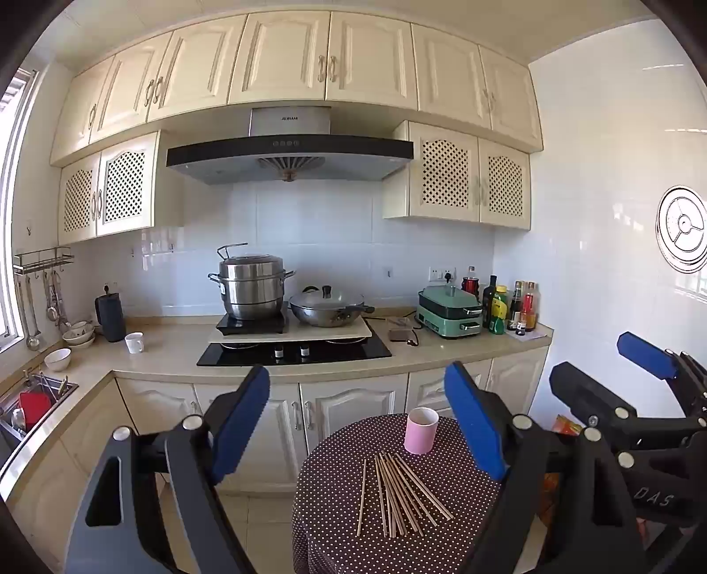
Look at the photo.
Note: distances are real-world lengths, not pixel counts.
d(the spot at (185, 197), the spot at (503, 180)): 164.4 cm
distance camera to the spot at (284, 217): 129.9 cm
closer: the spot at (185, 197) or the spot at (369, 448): the spot at (369, 448)
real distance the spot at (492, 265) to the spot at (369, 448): 139.5 cm
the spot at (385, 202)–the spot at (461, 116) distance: 58.9 cm
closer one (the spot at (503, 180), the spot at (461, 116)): the spot at (461, 116)
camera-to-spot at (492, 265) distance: 158.2 cm
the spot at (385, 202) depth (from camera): 132.7 cm
